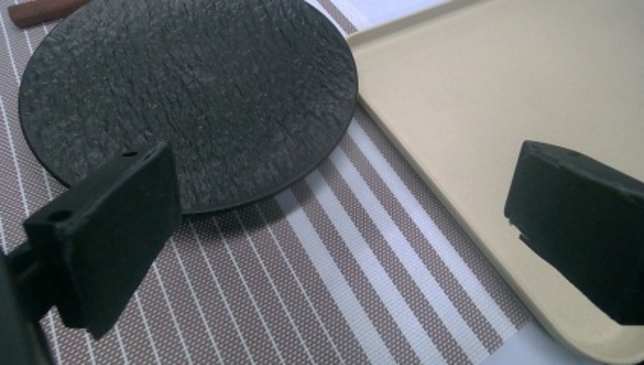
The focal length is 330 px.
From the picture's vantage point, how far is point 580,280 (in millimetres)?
72

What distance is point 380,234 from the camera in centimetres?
19.9

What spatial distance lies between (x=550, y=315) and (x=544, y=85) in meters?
0.190

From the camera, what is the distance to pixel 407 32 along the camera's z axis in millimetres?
288

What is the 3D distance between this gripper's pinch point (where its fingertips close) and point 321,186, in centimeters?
10.3

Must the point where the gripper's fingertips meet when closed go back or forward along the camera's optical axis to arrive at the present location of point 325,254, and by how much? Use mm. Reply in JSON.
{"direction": "forward", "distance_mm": 82}

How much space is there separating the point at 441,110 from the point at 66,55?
26.4cm

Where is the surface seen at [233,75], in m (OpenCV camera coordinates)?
(-0.064, -0.077, 0.237)

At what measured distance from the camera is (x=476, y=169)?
0.226 metres

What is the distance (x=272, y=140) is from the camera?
20.9 centimetres

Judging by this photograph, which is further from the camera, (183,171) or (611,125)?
(611,125)

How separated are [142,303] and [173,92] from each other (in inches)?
5.39

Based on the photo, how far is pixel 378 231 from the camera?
7.86 inches

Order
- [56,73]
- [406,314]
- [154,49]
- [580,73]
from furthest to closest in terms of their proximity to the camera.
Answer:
[580,73] → [154,49] → [56,73] → [406,314]

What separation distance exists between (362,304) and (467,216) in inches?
3.29

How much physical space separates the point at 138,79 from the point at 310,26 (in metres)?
0.131

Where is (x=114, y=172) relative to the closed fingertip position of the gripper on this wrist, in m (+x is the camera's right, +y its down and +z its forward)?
(-0.048, 0.003, -0.039)

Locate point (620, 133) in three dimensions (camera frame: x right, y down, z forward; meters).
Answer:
(0.235, -0.039, 0.258)

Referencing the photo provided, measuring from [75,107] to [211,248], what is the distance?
12.7cm

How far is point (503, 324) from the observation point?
18.1cm

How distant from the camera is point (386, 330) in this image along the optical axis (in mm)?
173

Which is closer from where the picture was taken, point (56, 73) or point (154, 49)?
point (56, 73)

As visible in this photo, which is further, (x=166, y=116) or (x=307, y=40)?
(x=307, y=40)

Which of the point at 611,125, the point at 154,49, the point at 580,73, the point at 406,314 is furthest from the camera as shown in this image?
the point at 580,73

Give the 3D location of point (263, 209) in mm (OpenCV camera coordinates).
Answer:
(-35, 16, 200)

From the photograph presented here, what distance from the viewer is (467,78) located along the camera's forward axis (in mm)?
267

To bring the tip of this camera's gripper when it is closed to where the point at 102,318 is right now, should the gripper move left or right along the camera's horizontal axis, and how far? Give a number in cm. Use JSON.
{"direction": "left", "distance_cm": 4.7}
